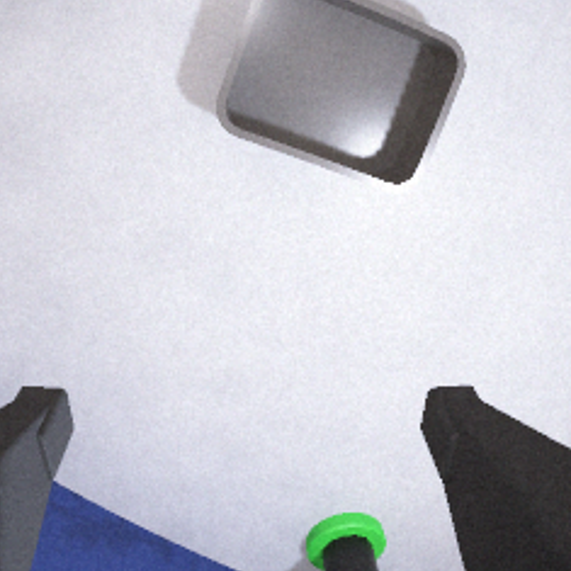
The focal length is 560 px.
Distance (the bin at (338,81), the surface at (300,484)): 0.392 metres
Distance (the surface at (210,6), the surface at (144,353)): 0.295 metres
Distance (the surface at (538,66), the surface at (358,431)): 0.370 metres
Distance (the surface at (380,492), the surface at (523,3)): 0.490 metres
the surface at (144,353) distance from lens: 0.480 metres
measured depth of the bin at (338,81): 0.398 metres
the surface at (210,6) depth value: 0.370 metres
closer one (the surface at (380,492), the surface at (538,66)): The surface at (538,66)
